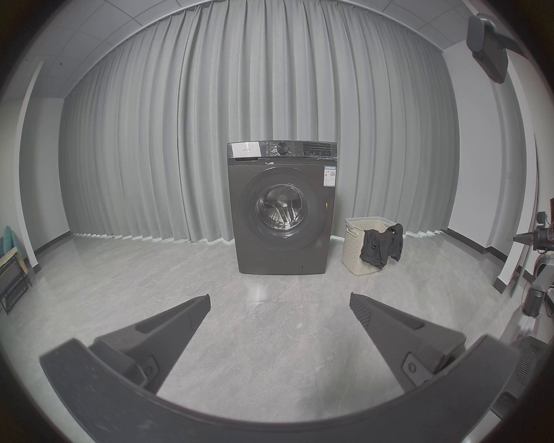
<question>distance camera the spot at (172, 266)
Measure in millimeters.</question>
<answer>1047 millimeters.</answer>
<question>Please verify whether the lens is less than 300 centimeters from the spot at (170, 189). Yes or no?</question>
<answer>yes</answer>
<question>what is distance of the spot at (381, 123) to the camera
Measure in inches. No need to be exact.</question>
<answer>The camera is 44 inches from the spot at (381, 123).</answer>
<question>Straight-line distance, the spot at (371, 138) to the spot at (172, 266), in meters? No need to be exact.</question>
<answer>That's roughly 2.06 meters.</answer>
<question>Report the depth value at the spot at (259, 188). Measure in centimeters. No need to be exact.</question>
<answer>The spot at (259, 188) sits about 78 centimeters away.</answer>
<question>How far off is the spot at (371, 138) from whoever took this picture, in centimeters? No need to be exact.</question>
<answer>Roughly 115 centimeters from the viewpoint.</answer>
